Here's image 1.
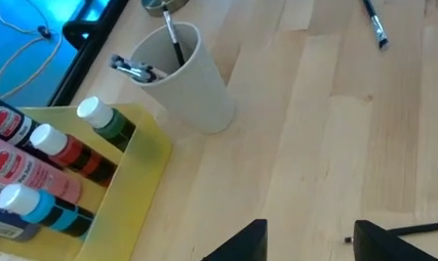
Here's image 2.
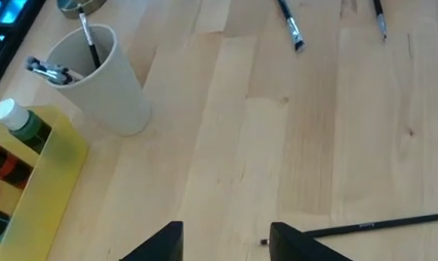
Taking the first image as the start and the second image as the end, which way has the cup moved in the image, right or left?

left

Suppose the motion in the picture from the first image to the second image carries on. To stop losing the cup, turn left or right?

left

